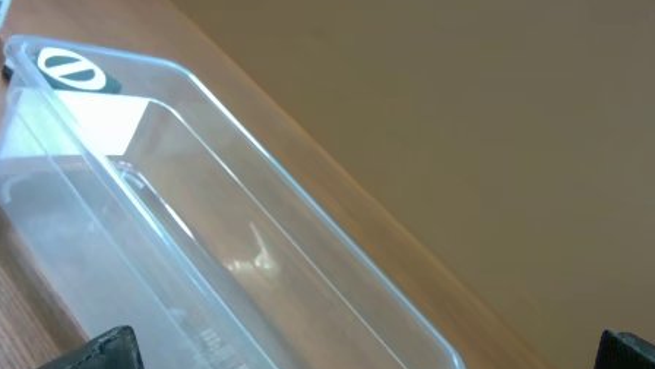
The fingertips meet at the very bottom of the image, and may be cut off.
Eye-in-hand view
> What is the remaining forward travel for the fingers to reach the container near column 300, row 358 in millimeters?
192
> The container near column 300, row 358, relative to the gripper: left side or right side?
left
